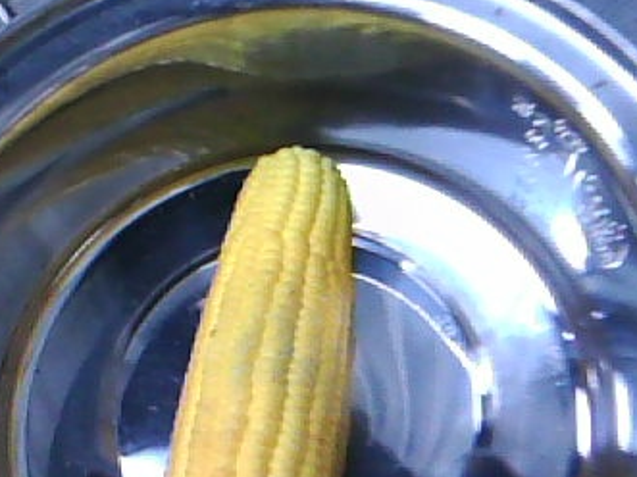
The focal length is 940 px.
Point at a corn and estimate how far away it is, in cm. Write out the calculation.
Pixel: (260, 437)
Edges: (186, 379), (346, 412)
Span in pixels = √((346 − 186)² + (412 − 379)²) = 163 px
True span ≈ 4.8 cm
Distance = focal length × true span ÷ span in pixels = 940 × 4.8 ÷ 163 = 27.7 cm
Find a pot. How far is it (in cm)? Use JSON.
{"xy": [562, 316], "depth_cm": 27.7}
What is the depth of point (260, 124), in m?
0.32
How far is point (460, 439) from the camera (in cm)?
30.2
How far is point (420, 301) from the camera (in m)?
0.32
